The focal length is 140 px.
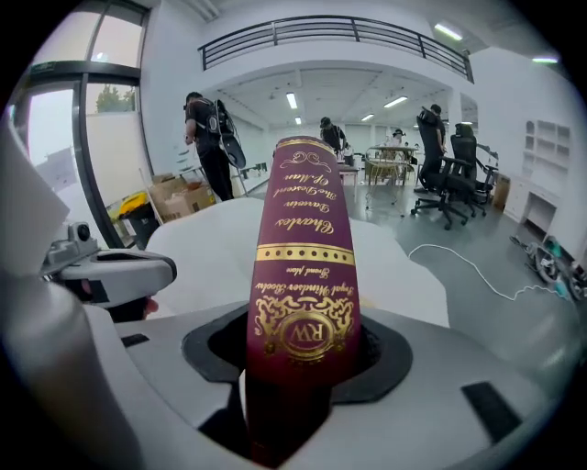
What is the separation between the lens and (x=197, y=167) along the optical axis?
1489 mm

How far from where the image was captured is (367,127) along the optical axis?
17.014ft

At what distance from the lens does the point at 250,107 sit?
3.500 m

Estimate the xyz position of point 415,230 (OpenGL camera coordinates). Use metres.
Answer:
(1.028, 0.028, -0.968)

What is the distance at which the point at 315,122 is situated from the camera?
17.068 feet

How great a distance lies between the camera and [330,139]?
235.3cm

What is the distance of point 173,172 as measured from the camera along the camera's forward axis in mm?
1543

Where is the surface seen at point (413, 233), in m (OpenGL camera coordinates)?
(0.976, 0.004, -0.941)

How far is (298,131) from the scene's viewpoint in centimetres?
549.6

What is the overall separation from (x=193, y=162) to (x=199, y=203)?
0.909 m

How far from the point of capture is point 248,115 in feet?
12.169

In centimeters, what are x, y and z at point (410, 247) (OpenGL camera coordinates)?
(82.5, -9.5, -82.0)

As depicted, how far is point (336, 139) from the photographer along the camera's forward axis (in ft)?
7.603

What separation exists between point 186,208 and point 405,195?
2.949 metres
